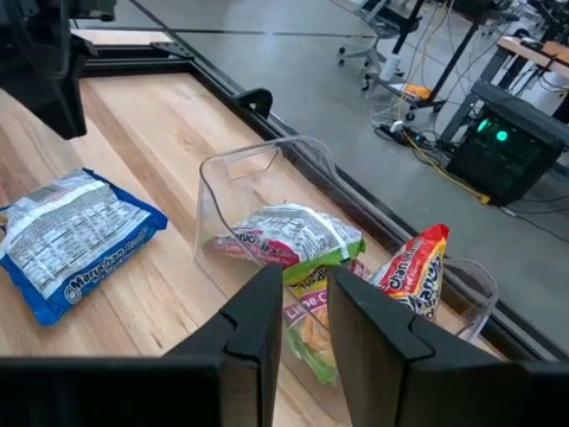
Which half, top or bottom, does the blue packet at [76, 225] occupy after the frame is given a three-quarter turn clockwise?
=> Bottom
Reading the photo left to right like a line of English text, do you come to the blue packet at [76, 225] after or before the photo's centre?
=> Before
